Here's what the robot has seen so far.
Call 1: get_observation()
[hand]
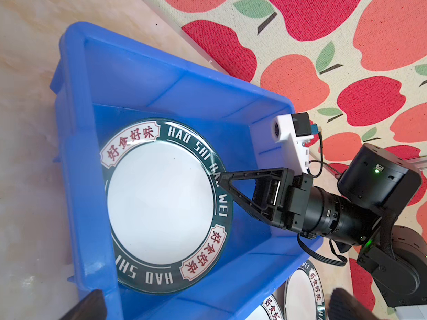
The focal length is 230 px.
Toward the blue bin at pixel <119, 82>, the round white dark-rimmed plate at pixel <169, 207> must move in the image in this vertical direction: up.
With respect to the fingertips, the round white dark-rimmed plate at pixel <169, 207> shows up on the left side of the frame.
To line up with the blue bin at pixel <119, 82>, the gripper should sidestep left.
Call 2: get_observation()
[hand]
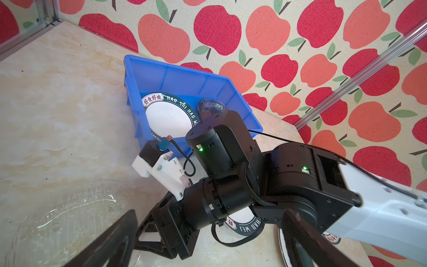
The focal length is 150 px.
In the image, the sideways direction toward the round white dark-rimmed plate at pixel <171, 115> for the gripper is left.
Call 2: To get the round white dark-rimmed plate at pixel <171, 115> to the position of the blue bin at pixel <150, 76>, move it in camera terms 5.3 centimetres left, 9.9 centimetres up and 1.8 centimetres back.
